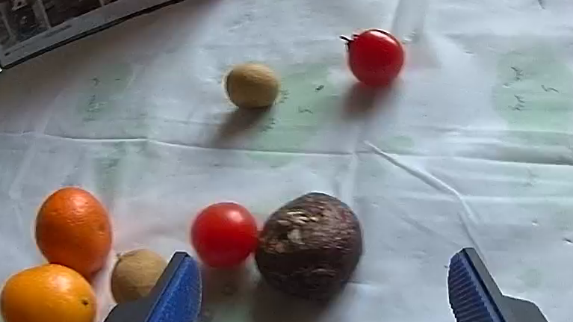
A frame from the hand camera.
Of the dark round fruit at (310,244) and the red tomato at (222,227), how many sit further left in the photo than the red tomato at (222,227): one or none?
None.
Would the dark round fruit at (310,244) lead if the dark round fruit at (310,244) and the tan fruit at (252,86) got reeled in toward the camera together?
Yes.
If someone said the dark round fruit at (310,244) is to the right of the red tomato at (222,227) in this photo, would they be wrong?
No.
